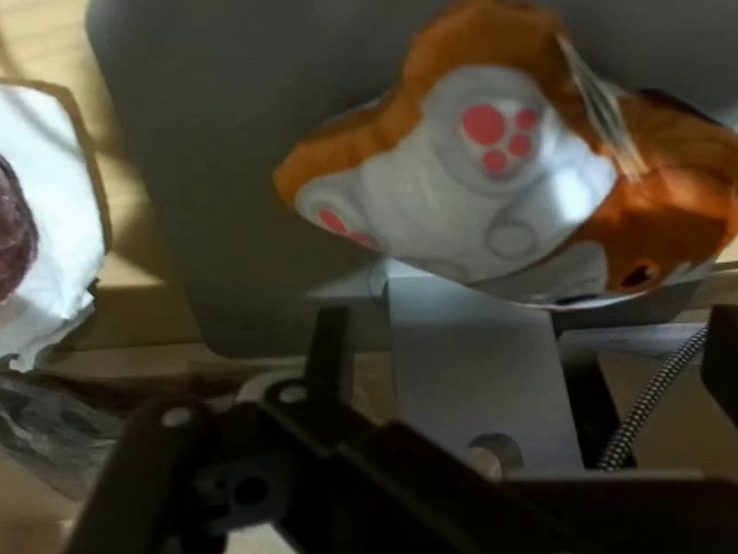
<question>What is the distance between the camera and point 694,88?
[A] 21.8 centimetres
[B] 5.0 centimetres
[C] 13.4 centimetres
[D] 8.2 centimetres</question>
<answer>A</answer>
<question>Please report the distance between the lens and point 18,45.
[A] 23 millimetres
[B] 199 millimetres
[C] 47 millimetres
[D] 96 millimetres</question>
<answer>B</answer>
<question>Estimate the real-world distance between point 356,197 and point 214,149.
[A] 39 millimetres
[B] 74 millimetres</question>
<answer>B</answer>
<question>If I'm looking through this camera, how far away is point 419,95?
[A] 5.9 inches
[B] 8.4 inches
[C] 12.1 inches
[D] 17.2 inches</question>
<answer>A</answer>
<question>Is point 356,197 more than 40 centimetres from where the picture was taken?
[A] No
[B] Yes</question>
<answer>A</answer>
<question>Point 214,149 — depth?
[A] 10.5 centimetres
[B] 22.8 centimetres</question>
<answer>B</answer>
